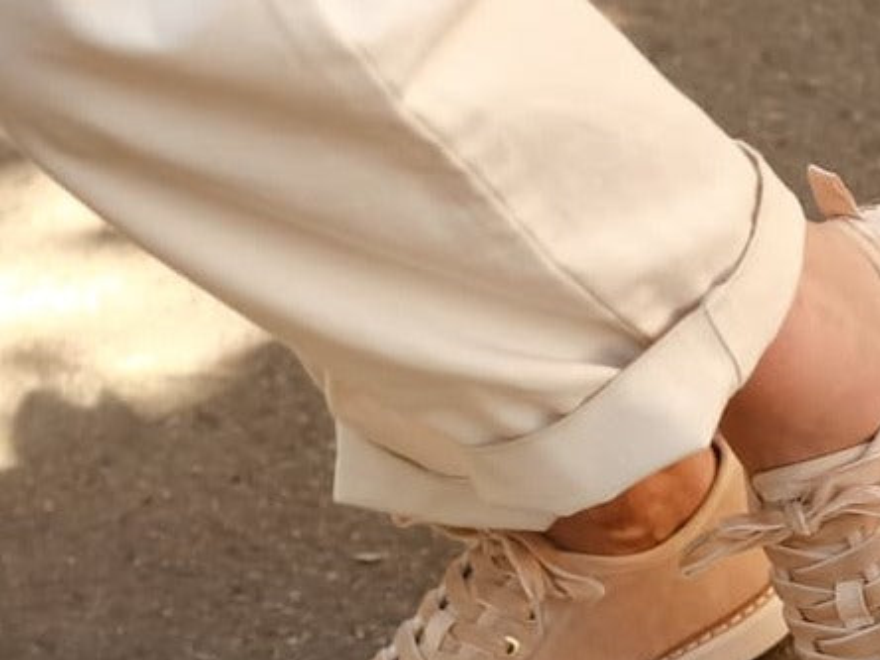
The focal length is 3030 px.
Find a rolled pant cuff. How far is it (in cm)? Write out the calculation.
Location: (613, 415)
Edge pixels: (359, 506), (795, 288)
Apparent size = sqrt((795 - 359)**2 + (506 - 288)**2) = 487 px
Actual size ~ 16.1 cm
Depth = focal length * actual size / apparent size = 3030 * 16.1 / 487 = 100.2 cm
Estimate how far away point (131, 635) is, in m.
1.31
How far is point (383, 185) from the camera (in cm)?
94.1
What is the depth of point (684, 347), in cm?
99.2
